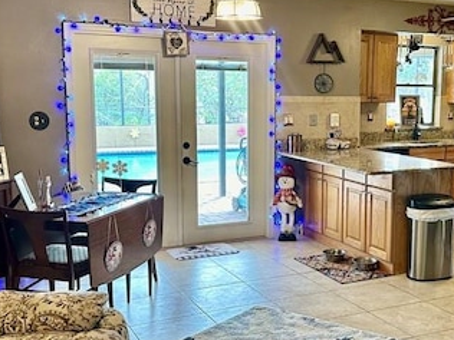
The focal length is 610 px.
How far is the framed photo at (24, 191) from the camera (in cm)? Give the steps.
Endpoints: (16, 172), (33, 211)
Real size ≈ 28.5 cm
Apparent size = √((33 − 16)² + (211 − 172)²) = 43 px
Depth = focal length × real size / apparent size = 610 × 28.5 / 43 = 404.3 cm
